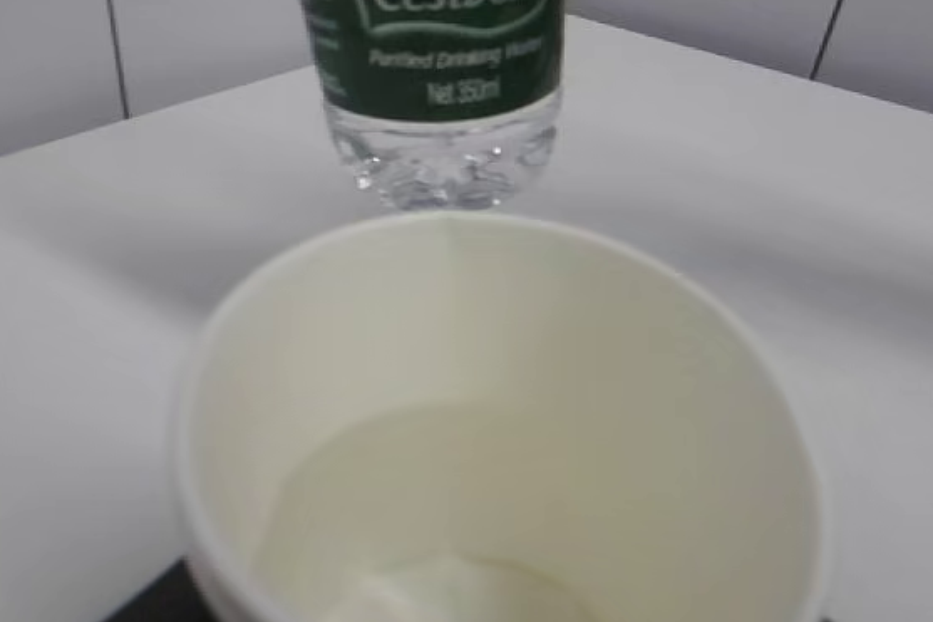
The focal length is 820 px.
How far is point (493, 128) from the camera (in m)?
0.197
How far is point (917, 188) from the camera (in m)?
0.449
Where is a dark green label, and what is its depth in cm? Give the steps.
Position in the image: (454, 47)
Edges: (309, 29), (560, 49)
Apparent size = sqrt((560 - 309)**2 + (49 - 29)**2) = 252 px
Actual size ~ 5.9 cm
Distance = focal length * actual size / apparent size = 820 * 5.9 / 252 = 19.2 cm
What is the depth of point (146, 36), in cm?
41.4
